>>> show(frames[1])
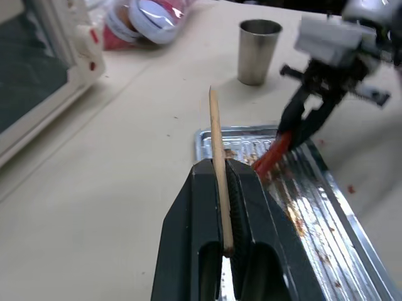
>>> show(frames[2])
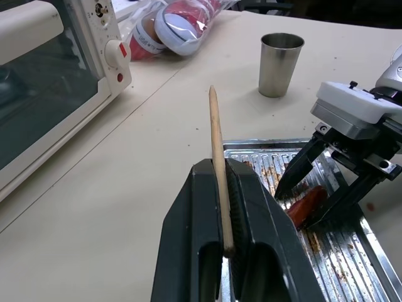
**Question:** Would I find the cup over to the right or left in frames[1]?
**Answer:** right

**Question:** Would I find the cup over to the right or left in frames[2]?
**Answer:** right

